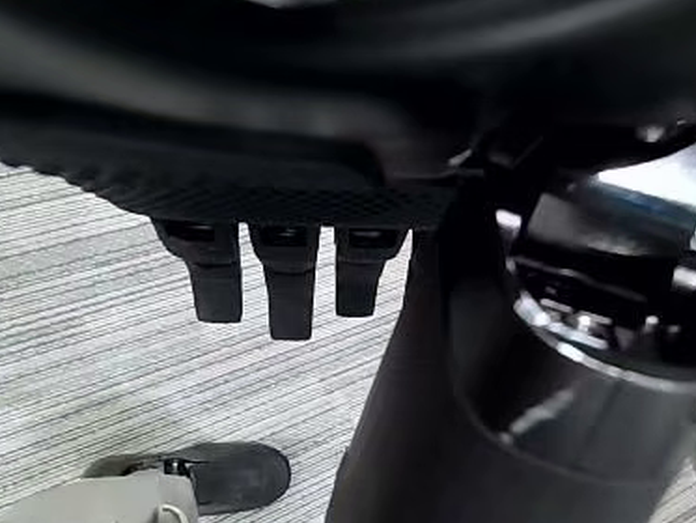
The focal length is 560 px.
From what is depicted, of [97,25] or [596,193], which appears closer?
[97,25]

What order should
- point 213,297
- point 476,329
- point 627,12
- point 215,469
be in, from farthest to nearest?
point 215,469 > point 213,297 > point 476,329 > point 627,12

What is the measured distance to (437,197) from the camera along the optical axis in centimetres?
8.2

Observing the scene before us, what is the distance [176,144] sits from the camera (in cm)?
6.7

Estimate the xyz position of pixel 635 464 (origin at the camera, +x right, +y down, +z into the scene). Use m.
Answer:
(0.037, 0.026, 0.070)

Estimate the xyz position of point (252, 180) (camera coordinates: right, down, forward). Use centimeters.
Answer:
(-1.3, -1.0, 7.7)

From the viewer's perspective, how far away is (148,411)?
57.8cm

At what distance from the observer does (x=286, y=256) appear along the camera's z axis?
14.1cm

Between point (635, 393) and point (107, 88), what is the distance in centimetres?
6.6

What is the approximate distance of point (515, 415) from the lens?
0.226ft

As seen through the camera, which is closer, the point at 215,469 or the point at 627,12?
the point at 627,12

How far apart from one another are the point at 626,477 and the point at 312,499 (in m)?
0.589

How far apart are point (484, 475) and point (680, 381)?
0.027 meters

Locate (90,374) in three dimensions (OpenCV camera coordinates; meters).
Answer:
(-0.261, 0.115, 0.571)

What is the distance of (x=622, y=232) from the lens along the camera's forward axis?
0.248 feet

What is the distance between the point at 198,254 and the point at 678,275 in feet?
0.330

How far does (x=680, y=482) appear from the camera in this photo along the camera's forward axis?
2.438 ft

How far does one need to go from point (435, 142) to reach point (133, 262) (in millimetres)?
593

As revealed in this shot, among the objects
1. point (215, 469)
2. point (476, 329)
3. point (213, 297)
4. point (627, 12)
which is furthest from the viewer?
point (215, 469)

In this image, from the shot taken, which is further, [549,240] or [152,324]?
[152,324]

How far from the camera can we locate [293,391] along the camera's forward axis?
2.056ft

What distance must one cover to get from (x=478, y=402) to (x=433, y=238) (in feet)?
0.082

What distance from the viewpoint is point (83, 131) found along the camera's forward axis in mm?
64
